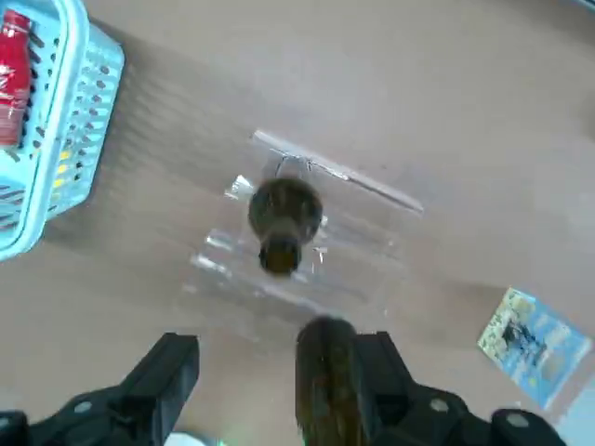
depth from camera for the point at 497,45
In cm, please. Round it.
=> Roughly 52 cm.
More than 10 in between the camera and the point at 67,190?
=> Yes
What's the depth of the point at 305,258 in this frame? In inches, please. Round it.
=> 24 in or so.
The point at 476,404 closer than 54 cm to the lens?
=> No
